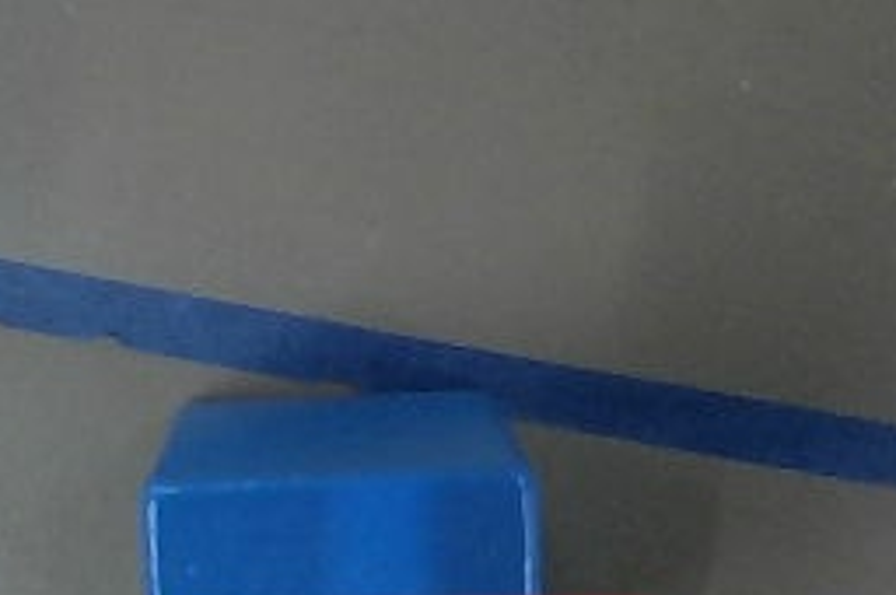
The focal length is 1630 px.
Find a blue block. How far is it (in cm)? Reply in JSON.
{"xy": [278, 498], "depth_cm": 20.0}
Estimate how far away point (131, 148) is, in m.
0.239
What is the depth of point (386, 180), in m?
0.240
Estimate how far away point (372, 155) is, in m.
0.239
